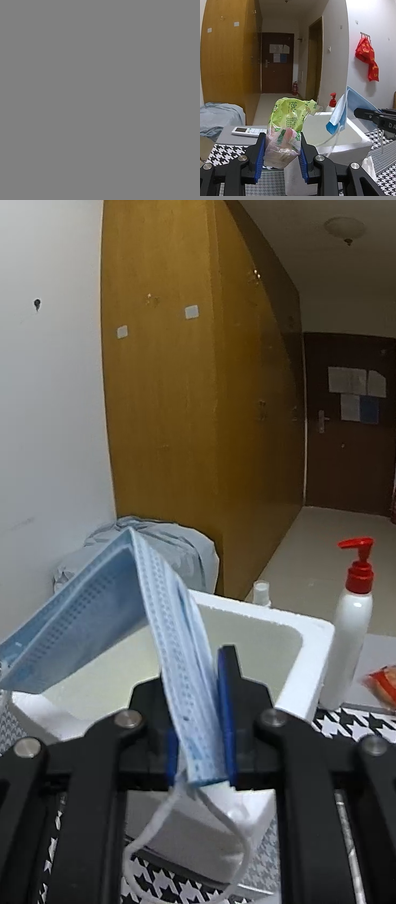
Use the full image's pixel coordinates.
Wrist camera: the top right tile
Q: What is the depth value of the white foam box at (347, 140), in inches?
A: approx. 10.9 in
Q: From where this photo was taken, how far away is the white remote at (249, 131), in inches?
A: approx. 18.1 in
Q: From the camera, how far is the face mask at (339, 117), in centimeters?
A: approx. 16.6 cm
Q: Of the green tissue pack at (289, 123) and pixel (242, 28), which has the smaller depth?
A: the green tissue pack at (289, 123)
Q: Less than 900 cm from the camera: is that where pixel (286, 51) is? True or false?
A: true
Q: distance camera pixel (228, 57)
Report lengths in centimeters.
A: approx. 113.9 cm
